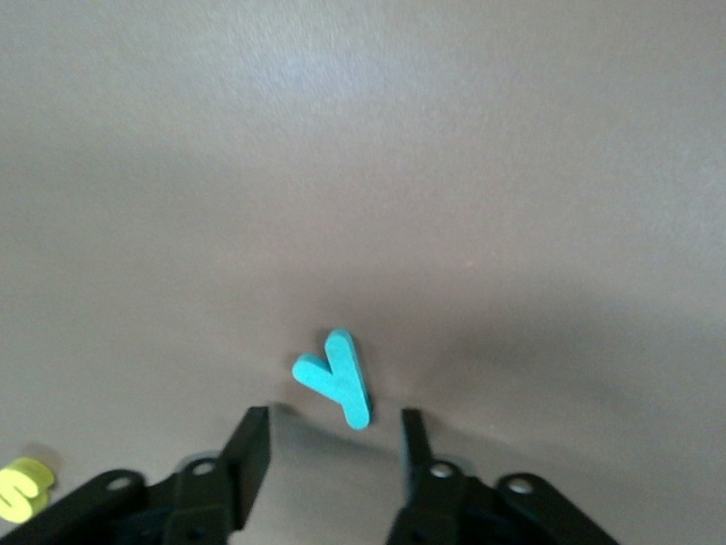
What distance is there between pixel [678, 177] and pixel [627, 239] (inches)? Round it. About 1 in.
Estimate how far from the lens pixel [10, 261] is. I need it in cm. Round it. About 17 cm.
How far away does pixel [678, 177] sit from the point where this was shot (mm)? About 136 mm.
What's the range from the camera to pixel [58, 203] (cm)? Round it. About 16 cm.
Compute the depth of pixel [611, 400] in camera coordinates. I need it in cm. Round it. About 15 cm.
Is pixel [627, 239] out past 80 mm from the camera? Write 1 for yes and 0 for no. 1
